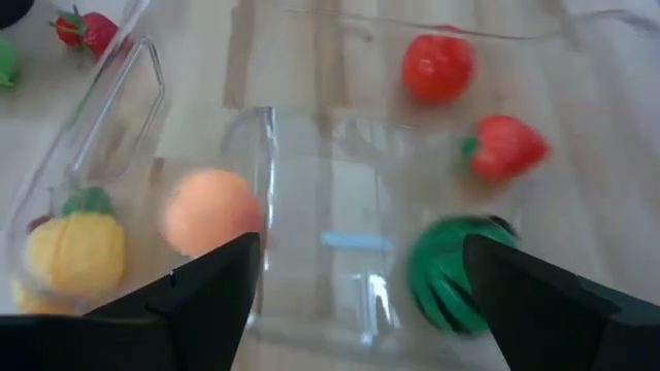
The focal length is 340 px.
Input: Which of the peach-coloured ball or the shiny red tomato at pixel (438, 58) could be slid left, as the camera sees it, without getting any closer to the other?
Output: the peach-coloured ball
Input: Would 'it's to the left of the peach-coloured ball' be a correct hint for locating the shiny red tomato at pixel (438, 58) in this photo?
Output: no
